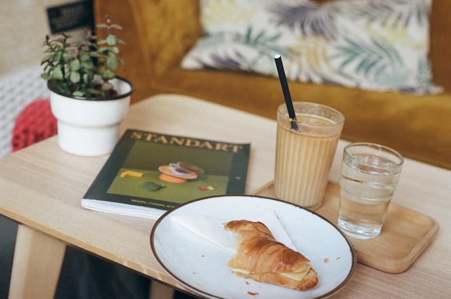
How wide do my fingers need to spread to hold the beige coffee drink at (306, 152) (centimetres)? About 7.0 cm
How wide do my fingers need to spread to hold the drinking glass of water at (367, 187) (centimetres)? About 6.2 cm
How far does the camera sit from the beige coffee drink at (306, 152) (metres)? About 0.832 m
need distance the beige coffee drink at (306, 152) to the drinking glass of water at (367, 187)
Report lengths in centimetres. About 8.6 cm
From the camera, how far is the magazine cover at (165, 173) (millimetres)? About 902 mm
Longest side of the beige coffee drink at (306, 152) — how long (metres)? About 0.123 m
